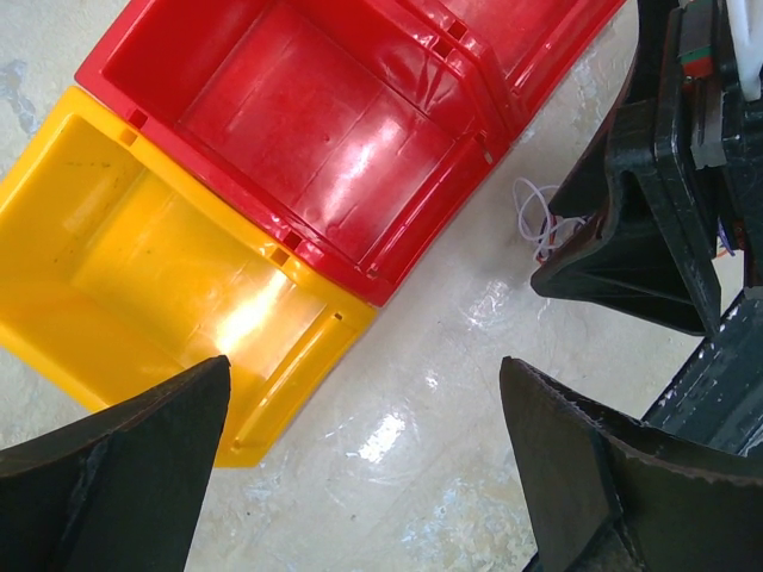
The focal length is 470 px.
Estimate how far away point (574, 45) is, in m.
0.252
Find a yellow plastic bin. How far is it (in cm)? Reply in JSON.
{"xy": [136, 277], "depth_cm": 29.0}
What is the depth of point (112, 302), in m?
0.290
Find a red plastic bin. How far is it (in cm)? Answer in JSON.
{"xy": [346, 122], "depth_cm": 28.7}
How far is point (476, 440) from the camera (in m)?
0.306
